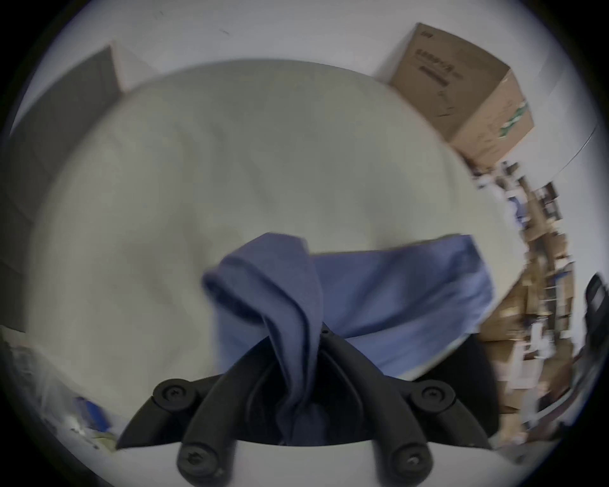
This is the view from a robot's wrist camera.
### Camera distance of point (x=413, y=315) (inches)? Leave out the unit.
8

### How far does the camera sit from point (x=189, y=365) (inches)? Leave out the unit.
5

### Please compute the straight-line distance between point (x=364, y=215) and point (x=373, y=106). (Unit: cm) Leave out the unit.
49

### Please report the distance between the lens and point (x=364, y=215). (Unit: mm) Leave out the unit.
259

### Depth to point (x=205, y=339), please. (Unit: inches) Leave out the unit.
6

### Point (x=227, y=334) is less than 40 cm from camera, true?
Yes.

